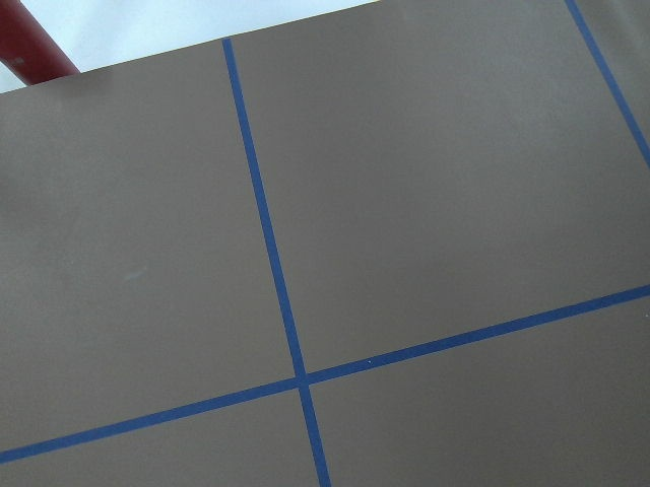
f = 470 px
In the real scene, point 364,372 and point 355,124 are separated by 26.5 centimetres, point to point.
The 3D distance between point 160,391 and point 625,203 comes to 49.9 centimetres.
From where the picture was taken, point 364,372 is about 44.8 centimetres away.
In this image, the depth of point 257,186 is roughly 50.6 centimetres.
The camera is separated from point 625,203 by 48.0 centimetres.
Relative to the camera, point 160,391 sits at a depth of 45.3 centimetres.
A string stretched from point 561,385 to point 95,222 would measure 49.3 centimetres.
